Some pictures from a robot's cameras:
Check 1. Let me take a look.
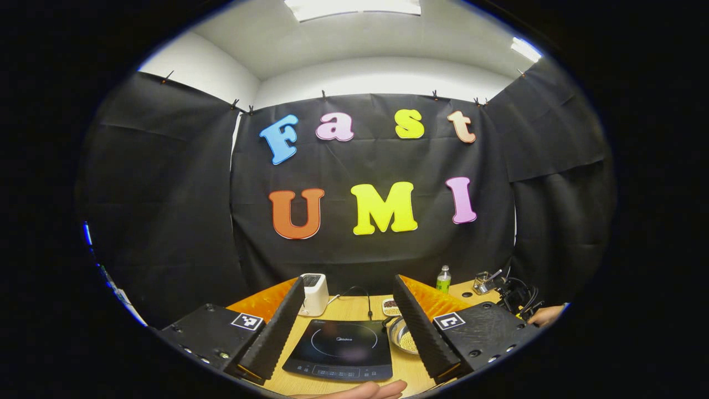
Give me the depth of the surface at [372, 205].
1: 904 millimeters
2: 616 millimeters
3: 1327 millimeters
1
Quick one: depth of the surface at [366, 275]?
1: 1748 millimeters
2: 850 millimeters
2
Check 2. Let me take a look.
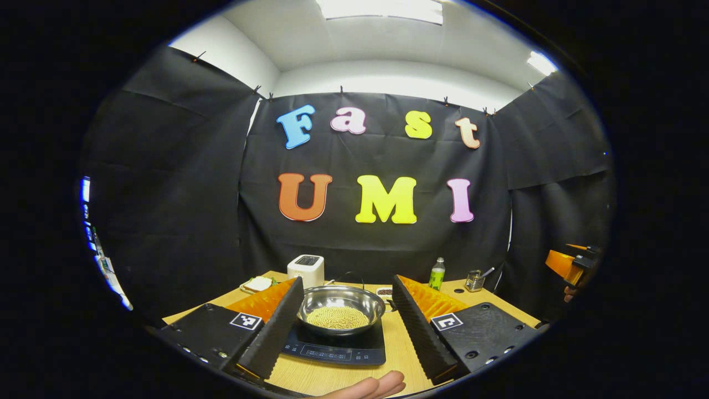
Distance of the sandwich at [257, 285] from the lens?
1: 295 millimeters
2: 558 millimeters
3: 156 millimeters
2
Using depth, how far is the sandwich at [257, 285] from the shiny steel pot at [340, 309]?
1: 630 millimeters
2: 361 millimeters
2
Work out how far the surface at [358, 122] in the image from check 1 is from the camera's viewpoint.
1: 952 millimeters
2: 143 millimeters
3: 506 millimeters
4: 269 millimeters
1
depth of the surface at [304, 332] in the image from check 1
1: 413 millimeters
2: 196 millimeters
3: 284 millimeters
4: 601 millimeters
1
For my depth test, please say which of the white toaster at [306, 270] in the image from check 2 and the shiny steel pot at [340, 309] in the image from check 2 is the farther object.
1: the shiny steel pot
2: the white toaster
2
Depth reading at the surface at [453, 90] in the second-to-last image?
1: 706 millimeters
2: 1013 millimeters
2
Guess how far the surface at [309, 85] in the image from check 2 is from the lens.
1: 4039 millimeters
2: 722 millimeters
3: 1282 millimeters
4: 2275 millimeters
3
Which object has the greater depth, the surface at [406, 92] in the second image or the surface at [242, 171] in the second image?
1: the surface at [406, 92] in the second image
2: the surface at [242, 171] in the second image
1
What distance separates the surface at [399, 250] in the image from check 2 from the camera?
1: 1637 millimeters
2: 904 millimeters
2
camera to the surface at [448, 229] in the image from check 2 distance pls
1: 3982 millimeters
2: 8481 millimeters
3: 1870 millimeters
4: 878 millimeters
4
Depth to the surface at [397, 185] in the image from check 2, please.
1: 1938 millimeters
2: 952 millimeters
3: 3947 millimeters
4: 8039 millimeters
2
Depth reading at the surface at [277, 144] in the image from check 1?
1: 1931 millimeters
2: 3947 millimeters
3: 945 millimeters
3
